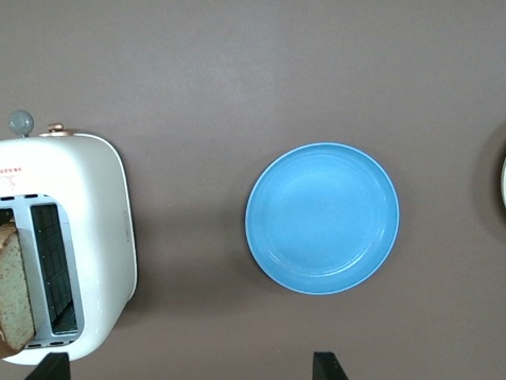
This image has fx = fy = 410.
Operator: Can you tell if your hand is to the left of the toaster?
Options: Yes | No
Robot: No
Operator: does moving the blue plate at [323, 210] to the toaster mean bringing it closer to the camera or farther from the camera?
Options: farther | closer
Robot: closer
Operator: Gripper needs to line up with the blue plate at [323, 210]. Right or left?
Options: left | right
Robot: right
